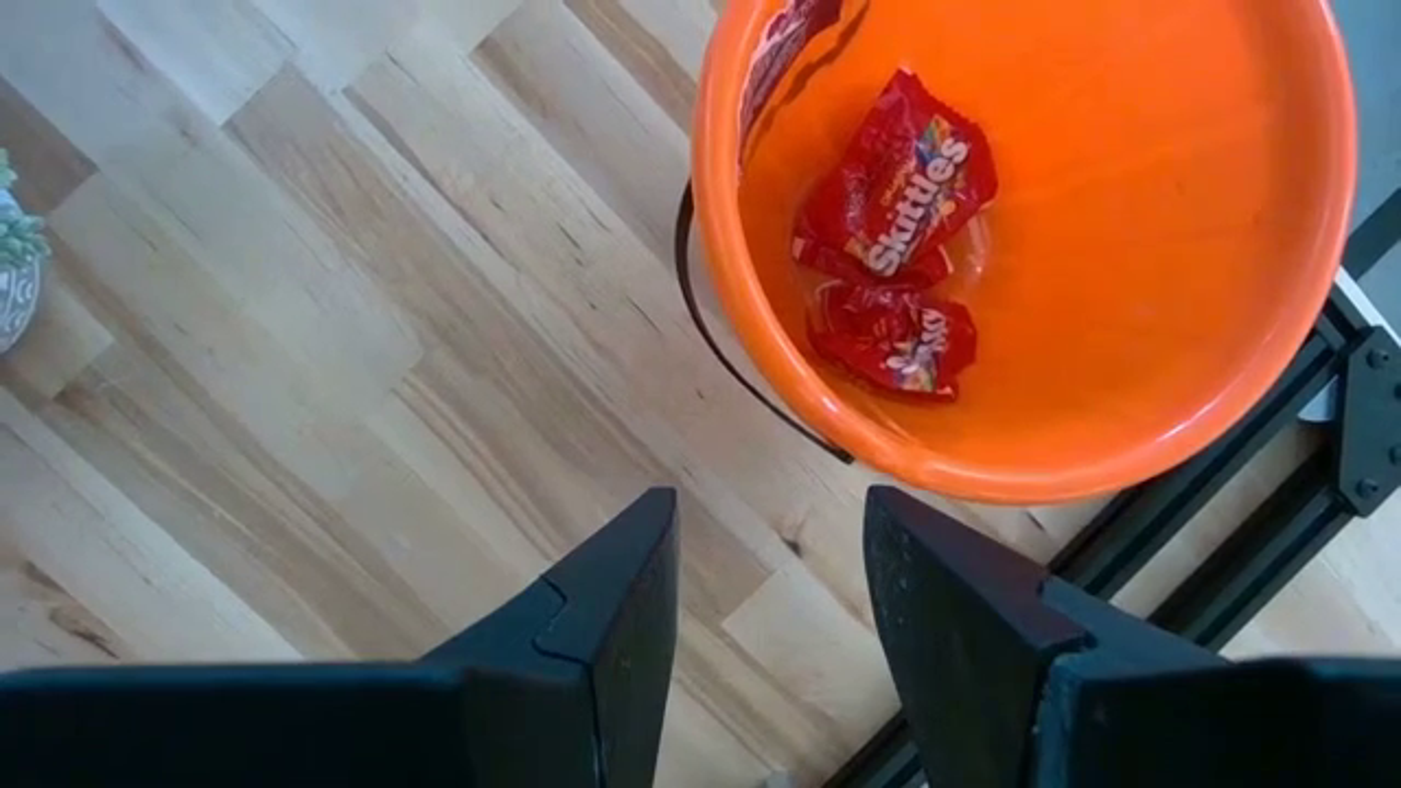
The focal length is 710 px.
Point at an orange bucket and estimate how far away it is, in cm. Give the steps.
Position in the image: (1226, 329)
Edge pixels: (708, 252), (1340, 252)
Size in pixels = 1340 - 708 = 632 px
Physical size ~ 16.4 cm
Depth = focal length * physical size / size in pixels = 710 * 16.4 / 632 = 18.4 cm
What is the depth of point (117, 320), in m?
0.28
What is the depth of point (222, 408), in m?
0.28
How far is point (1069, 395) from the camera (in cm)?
22.1
